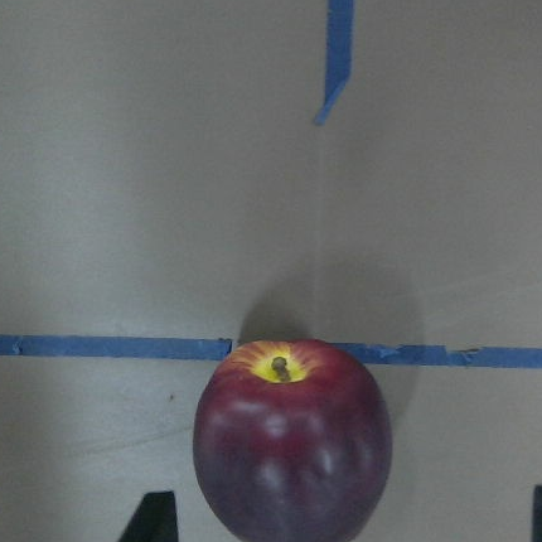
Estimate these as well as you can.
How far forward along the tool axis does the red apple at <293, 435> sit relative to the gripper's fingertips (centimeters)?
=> The red apple at <293, 435>: 4.3 centimeters.
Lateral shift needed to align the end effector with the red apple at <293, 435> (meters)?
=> It comes to 0.017 meters left.
